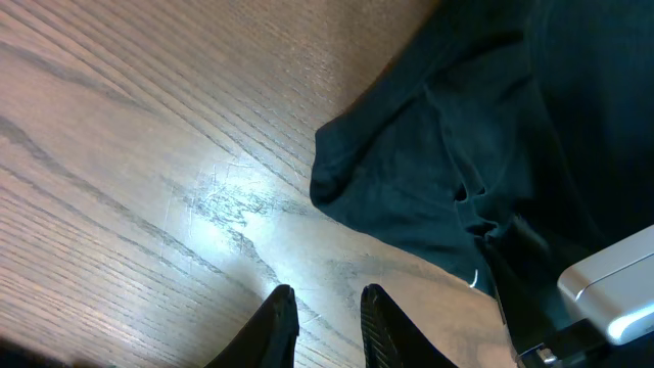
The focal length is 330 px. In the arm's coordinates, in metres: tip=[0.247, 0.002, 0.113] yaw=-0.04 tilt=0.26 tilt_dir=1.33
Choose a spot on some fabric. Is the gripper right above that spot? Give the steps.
Fabric: pixel (496, 134)
Going straight down, the gripper lands at: (318, 197)
Error right in the picture ≈ 0.112 m
Error up in the picture ≈ 0.042 m
Picture right, in the arm's axes = (cos(yaw), sin(yaw)) = (cos(-0.04), sin(-0.04)) = (0.999, -0.040)
Picture up, in the arm's axes = (-sin(yaw), cos(yaw)) = (0.040, 0.999)
Move = error right * picture right + error up * picture up = 0.112 * (0.999, -0.040) + 0.042 * (0.040, 0.999) = (0.114, 0.037) m
New position = tip + move = (0.247, 0.002) + (0.114, 0.037) = (0.361, 0.039) m
Length of the move = sqrt(0.114^2 + 0.037^2) = 0.120 m
Lined up (within 0.02 m)? 0.120 >= 0.02, so no
